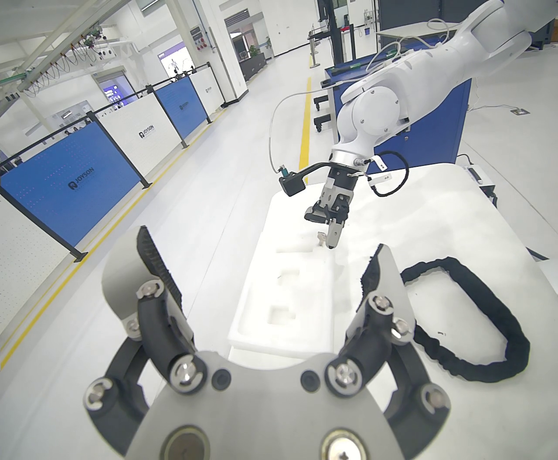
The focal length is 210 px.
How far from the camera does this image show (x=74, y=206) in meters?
2.322

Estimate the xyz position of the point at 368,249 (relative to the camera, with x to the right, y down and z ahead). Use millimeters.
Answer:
(245, 39, 501)

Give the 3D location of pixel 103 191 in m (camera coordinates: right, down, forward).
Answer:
(-2.131, -0.550, 2.644)

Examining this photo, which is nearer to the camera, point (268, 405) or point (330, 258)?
point (268, 405)

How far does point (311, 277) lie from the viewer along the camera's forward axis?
1.506 ft

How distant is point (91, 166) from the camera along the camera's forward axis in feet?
8.205

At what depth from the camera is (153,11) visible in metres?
4.681

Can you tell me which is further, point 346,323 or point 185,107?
point 185,107

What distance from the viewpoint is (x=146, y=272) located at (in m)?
0.082

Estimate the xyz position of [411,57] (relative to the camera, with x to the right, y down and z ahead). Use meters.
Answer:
(0.224, -0.274, 0.299)

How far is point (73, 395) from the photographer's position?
1115 mm

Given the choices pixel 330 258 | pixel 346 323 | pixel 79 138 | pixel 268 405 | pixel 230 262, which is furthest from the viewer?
pixel 79 138

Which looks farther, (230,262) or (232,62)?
(232,62)

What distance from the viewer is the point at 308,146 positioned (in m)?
2.411

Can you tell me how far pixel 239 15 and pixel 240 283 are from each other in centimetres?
781.3

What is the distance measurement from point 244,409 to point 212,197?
2.357 meters

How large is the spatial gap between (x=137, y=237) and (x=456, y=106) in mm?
1429

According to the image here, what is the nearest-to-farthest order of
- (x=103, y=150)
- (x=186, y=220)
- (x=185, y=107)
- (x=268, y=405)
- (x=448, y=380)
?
(x=268, y=405) → (x=448, y=380) → (x=186, y=220) → (x=103, y=150) → (x=185, y=107)

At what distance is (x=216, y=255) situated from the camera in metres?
1.607

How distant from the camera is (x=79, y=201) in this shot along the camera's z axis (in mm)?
2370

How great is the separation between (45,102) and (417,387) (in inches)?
282.03

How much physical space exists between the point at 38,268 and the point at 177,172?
2.082 metres

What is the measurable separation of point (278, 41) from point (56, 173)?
6.831m
